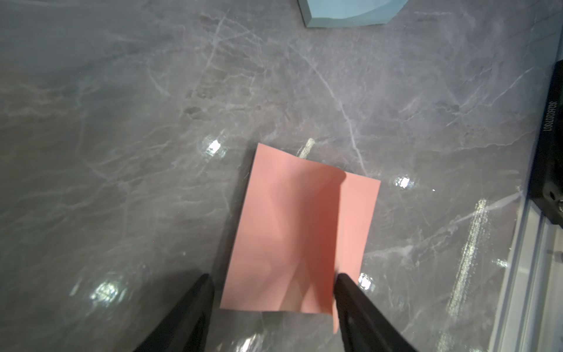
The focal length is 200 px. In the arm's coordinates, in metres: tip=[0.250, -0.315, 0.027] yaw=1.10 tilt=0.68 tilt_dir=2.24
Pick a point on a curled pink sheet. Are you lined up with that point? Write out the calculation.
Curled pink sheet: at (286, 258)
Going straight down, the gripper lands at: (270, 277)
Offset right in the image ≈ 0.009 m
Offset up in the image ≈ 0.009 m
Image right, in the arm's axes = (cos(yaw), sin(yaw)) = (cos(1.10), sin(1.10)) = (0.454, 0.891)
Image up, in the arm's axes = (-sin(yaw), cos(yaw)) = (-0.891, 0.454)
Move = offset right × image right + offset up × image up = 0.009 × (0.454, 0.891) + 0.009 × (-0.891, 0.454) = (-0.004, 0.012) m
Goal = tip + move = (0.250, -0.315) + (-0.004, 0.012) = (0.246, -0.303) m
Length of the move = √((-0.004)² + 0.012²) = 0.013 m
Lined up (within 0.02 m)? 0.013 < 0.02, so yes
